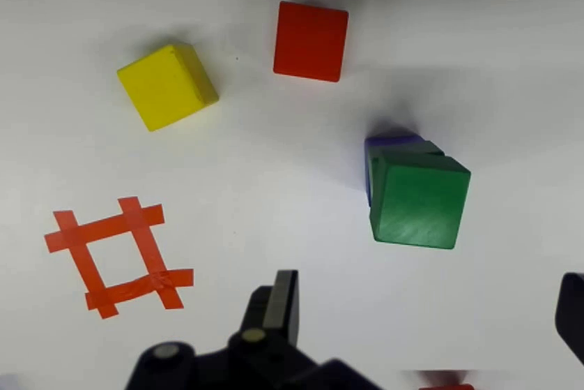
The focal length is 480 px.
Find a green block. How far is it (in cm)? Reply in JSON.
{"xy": [421, 181], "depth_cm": 27.7}
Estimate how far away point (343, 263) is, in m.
0.456
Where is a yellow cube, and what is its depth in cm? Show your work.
Location: (164, 80)
Edges: (133, 103), (203, 67)
Apparent size = √((203 − 133)² + (103 − 67)²) = 79 px
True size ≈ 6.2 cm
Distance from the camera = focal length × true size ÷ apparent size = 480 × 6.2 ÷ 79 = 37.7 cm
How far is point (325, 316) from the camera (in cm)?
47.4
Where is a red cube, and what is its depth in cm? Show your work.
Location: (310, 42)
Edges: (277, 37), (343, 46)
Apparent size = √((343 − 277)² + (46 − 37)²) = 67 px
True size ≈ 4.9 cm
Distance from the camera = focal length × true size ÷ apparent size = 480 × 4.9 ÷ 67 = 35.1 cm
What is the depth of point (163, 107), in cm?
36.3
